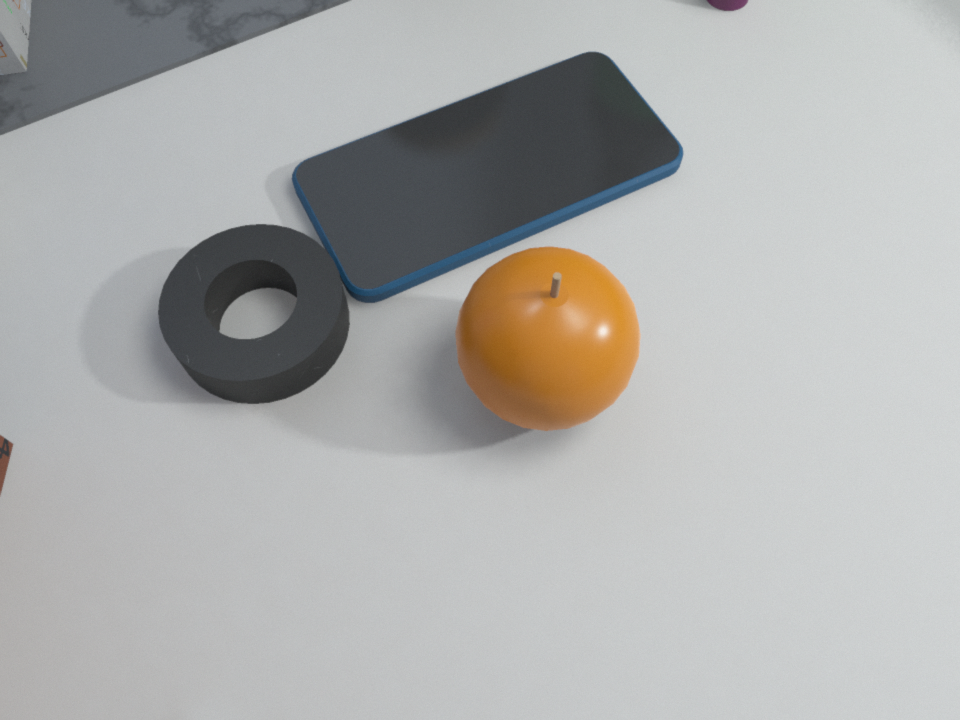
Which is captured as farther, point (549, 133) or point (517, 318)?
point (549, 133)

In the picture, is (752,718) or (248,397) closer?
(752,718)

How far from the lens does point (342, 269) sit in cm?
29.8

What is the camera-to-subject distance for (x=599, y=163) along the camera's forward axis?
1.053 feet

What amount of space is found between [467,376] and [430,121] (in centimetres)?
12.9

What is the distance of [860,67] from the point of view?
35.6cm

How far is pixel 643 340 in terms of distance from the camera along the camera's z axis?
0.294 meters

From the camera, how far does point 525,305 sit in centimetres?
23.8

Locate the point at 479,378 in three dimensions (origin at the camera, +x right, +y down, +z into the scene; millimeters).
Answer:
(0, 6, 248)

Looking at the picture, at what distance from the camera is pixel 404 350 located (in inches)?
11.51

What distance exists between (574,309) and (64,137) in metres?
0.237

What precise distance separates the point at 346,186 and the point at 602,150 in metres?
0.103

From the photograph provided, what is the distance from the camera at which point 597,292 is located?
242mm

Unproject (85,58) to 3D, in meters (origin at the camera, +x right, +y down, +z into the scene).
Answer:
(-0.172, -0.132, 0.353)

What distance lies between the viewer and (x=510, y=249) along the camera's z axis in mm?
312

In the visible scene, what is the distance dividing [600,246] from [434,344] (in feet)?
0.251
